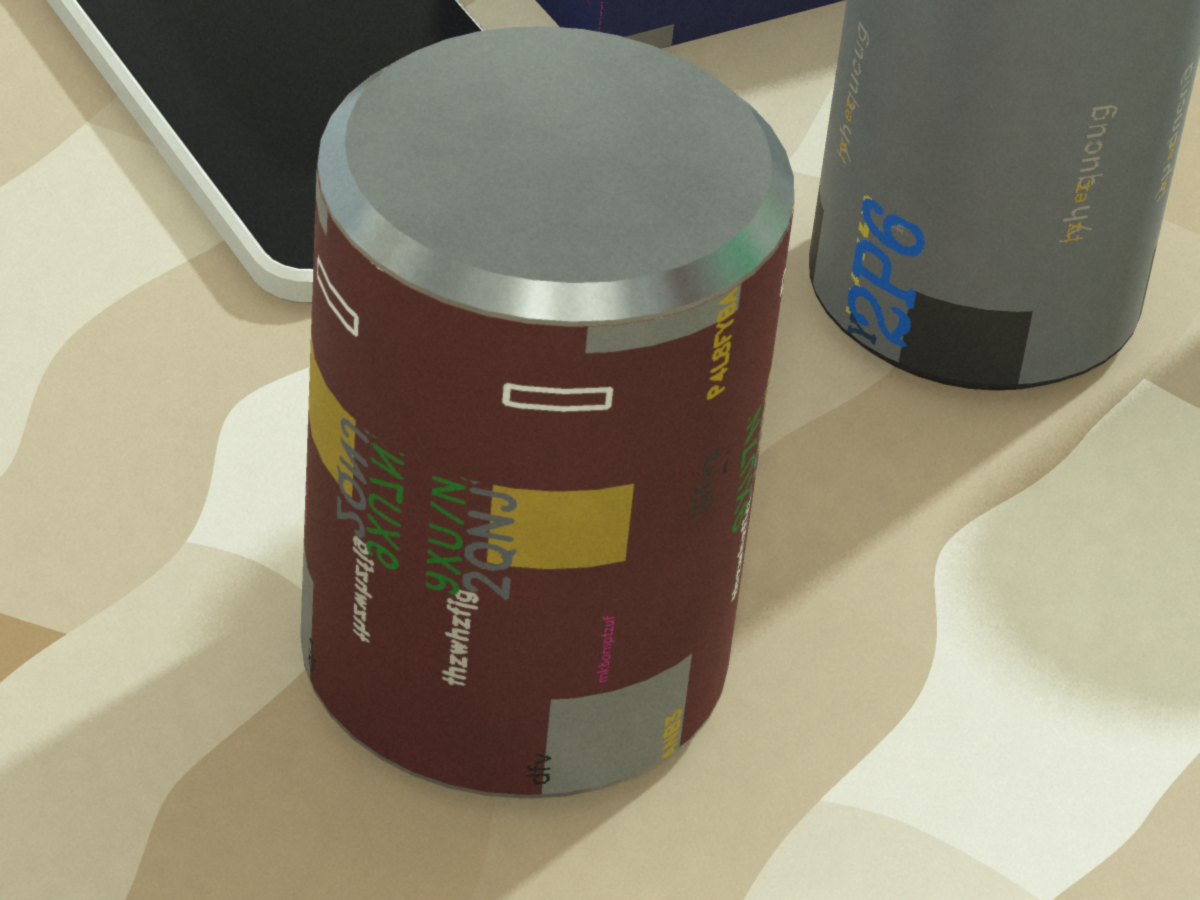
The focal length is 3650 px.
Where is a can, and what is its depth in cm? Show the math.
Position in the image: (536, 405)
Edge pixels: (504, 796), (568, 28)
Size in the image = sqrt((568 - 504)**2 + (796 - 28)**2) = 771 px
Real size ~ 12.6 cm
Depth = focal length * real size / size in the image = 3650 * 12.6 / 771 = 59.6 cm
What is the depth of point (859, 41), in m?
0.670
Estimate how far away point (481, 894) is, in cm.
59.3
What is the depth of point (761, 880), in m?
0.600
